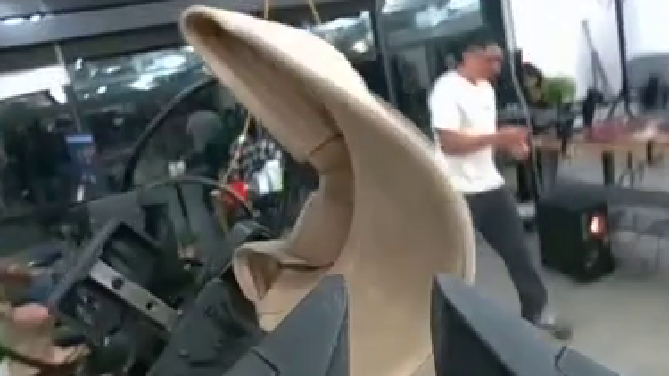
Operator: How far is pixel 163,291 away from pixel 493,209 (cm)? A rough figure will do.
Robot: approx. 259 cm
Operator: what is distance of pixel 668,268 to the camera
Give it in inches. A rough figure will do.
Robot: approx. 133 in
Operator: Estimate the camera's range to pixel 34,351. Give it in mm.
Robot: approx. 1715 mm
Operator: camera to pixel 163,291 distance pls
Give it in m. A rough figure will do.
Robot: approx. 0.30 m
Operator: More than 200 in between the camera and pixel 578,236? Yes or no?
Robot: no
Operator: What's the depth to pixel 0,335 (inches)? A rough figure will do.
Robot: approx. 67 in
